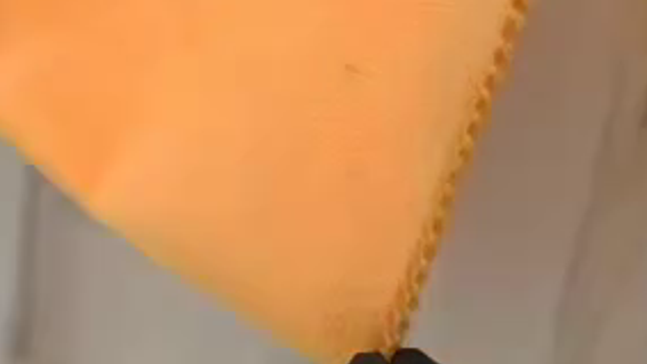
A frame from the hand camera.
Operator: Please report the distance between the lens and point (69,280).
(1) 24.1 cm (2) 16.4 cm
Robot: (1) 24.1 cm
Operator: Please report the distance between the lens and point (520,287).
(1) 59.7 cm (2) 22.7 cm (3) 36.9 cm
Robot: (2) 22.7 cm
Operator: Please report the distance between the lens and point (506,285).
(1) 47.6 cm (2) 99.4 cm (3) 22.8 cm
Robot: (3) 22.8 cm
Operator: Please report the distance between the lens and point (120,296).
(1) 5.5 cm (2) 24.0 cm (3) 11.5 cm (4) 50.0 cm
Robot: (2) 24.0 cm
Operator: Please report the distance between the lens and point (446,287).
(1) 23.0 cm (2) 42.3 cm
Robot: (1) 23.0 cm
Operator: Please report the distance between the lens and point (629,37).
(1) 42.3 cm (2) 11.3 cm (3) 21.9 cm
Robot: (3) 21.9 cm
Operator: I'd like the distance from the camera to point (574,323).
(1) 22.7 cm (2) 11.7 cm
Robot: (1) 22.7 cm
